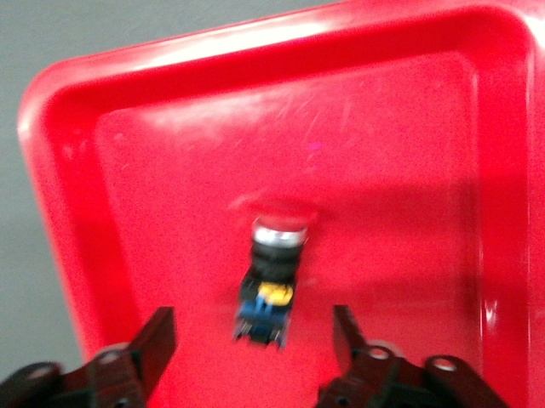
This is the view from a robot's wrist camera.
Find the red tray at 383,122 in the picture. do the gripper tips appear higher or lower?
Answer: In the picture, the gripper tips appear lower than the red tray at 383,122.
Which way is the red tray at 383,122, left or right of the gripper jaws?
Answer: Right for the red tray at 383,122.
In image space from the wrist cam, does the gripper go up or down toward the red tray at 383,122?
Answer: Go up to aim at the red tray at 383,122.
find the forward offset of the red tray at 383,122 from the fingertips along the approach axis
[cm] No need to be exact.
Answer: Looks like 2 cm.
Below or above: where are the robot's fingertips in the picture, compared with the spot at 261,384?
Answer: The robot's fingertips appear above the spot at 261,384 in the picture.
